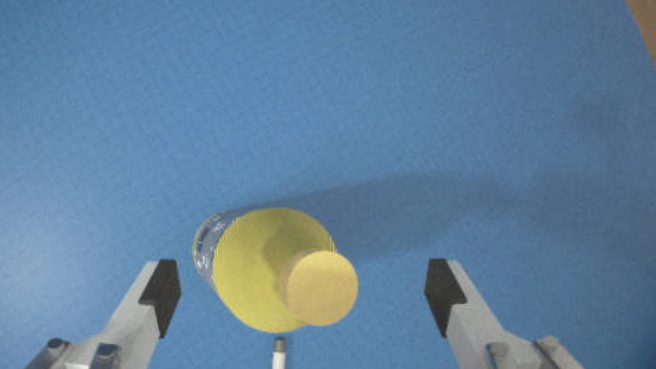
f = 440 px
Input: Is it the case that the bottle at column 260, row 266 lies farther from the camera than the spot at column 105, row 284?
Output: no
Input: The spot at column 246, row 50 is how far from the camera in mm? Digits only.
Output: 360
Input: For this image, determine the depth of the spot at column 140, row 205. Use mm. Digits only.
Output: 319
Input: I'd like to know the distance between the spot at column 202, row 126 and the spot at column 105, row 284. Use mm. Digits only.
Output: 147
Input: Need to know if the spot at column 231, row 355 is further from the camera than the spot at column 351, row 162.
Output: no
Input: Estimate how far from the lens the spot at column 202, row 126 is. Use mm. Digits only.
Output: 342
Input: the depth at the spot at column 511, row 129 in mm? Digits only.
Output: 474
Input: I want to know how far the bottle at column 260, row 266 is from the spot at column 140, row 205. Use mm. Digits only.
Output: 172
